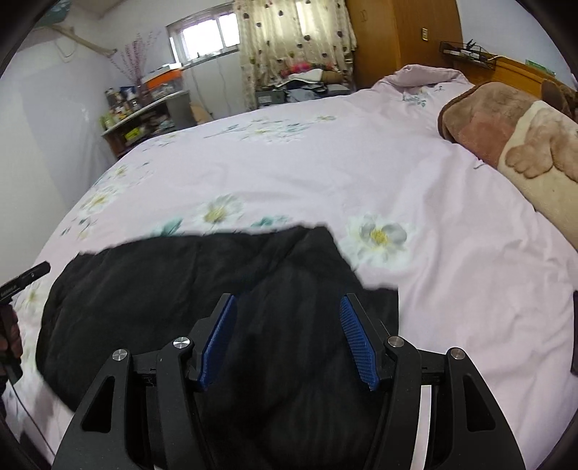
For point (352, 300) versus point (350, 187), the deeper object is point (350, 187).
The actual distance between point (352, 300) and point (473, 216) is close to 0.316 m.
Of point (160, 132) and point (458, 136), the lower depth value goes to point (458, 136).
